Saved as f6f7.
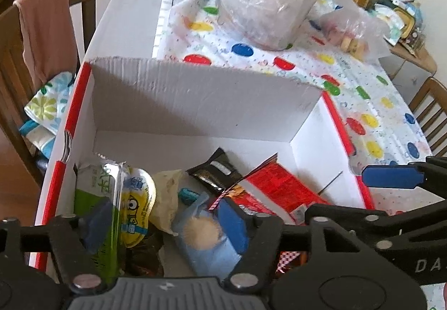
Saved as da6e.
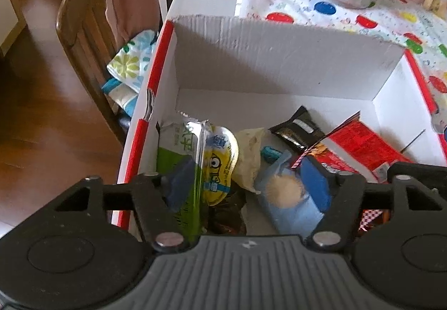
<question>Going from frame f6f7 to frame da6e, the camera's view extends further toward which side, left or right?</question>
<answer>left</answer>
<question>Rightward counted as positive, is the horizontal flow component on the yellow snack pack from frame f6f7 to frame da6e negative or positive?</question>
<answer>positive</answer>
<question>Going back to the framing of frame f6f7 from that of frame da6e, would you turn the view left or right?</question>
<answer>right</answer>
